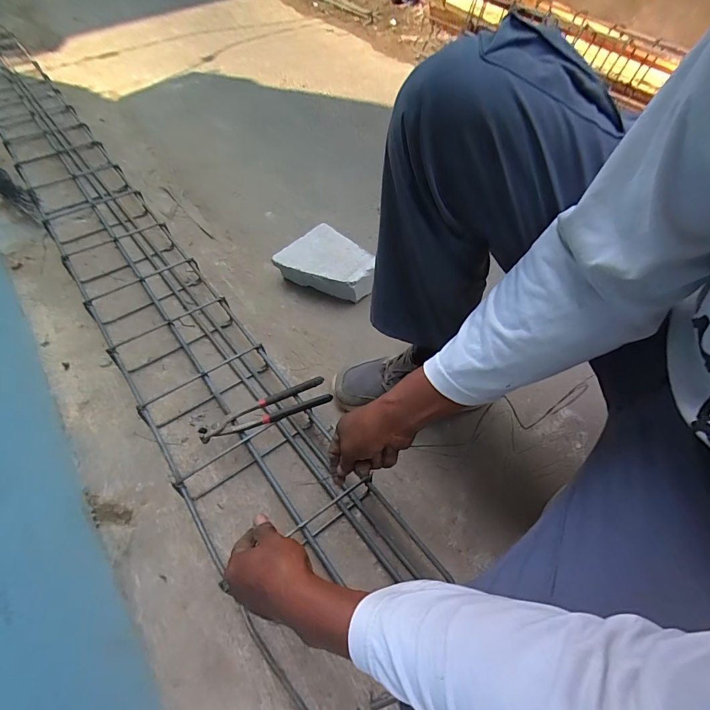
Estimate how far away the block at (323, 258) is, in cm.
88.9
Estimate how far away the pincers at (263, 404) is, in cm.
64.7
